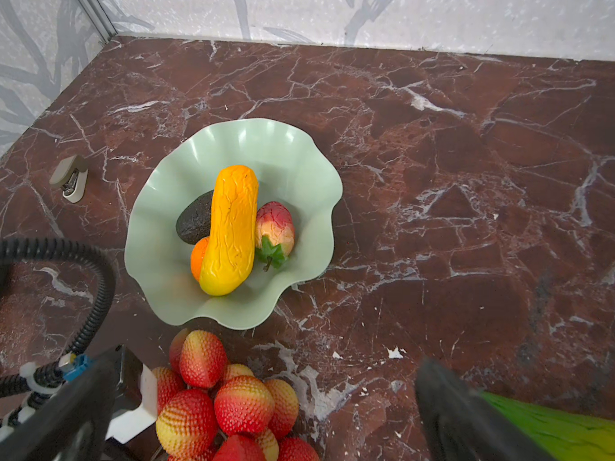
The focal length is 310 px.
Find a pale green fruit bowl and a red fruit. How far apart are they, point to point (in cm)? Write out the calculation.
Pale green fruit bowl: pixel (260, 143), depth ≈ 36.3 cm
Red fruit: pixel (244, 401), depth ≈ 20.9 cm
Difference across the image ≈ 19.1 cm
Depth difference = 36.3 - 20.9 = 15.4 cm
Distance = √(difference across the image² + depth difference²) = √(19.1² + 15.4²) = 24.5 cm
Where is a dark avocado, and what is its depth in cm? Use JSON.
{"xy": [193, 221], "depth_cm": 32.9}
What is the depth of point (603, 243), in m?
0.27
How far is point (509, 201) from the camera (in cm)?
31.0
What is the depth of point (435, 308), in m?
0.28
